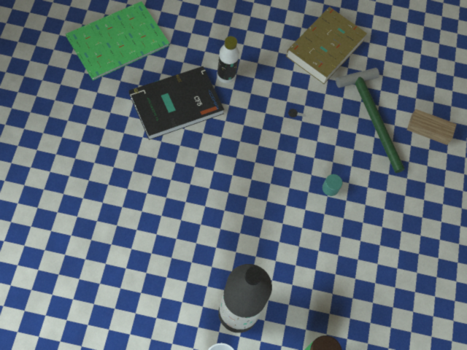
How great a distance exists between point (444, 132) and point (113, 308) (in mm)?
905

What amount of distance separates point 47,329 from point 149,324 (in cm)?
21.9

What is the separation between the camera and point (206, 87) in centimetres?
174.6

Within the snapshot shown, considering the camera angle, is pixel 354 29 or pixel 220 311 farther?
pixel 354 29

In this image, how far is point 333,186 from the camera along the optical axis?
1.65m

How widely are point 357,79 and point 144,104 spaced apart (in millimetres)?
546

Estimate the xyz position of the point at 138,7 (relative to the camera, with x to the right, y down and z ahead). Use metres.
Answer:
(-0.250, -0.440, 1.837)

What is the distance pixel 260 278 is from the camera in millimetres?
1260

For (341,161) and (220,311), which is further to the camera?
(341,161)

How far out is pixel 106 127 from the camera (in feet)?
5.58

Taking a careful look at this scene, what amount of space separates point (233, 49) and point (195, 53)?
17.4cm

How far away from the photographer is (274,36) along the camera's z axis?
6.072ft

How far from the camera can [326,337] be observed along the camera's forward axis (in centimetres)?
141.8

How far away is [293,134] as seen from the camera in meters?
1.74

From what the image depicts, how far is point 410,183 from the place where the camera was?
171.1 centimetres

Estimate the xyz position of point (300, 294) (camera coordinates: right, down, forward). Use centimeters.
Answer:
(15.0, 26.9, 157.5)

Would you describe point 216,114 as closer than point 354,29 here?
Yes
